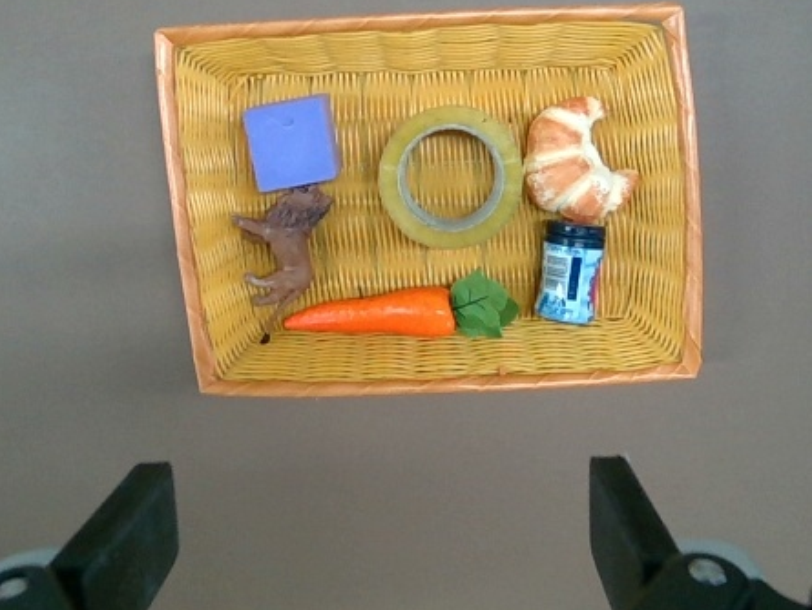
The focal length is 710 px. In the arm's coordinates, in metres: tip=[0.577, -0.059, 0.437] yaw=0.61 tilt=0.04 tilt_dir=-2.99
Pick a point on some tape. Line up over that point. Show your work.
Tape: at (440, 232)
Spot straight below the gripper: (431, 237)
Error right in the picture: about 0.008 m
Error up in the picture: about 0.004 m
Picture right, in the arm's axes = (cos(yaw), sin(yaw)) = (cos(0.61), sin(0.61)) = (0.820, 0.573)
Picture up, in the arm's axes = (-sin(yaw), cos(yaw)) = (-0.573, 0.820)
Move = error right * picture right + error up * picture up = 0.008 * (0.820, 0.573) + 0.004 * (-0.573, 0.820) = (0.004, 0.008) m
Target = tip + move = (0.577, -0.059) + (0.004, 0.008) = (0.581, -0.051) m
Length of the move = sqrt(0.004^2 + 0.008^2) = 0.009 m
Lined up before moving (within 0.02 m)? 0.009 < 0.02, so yes
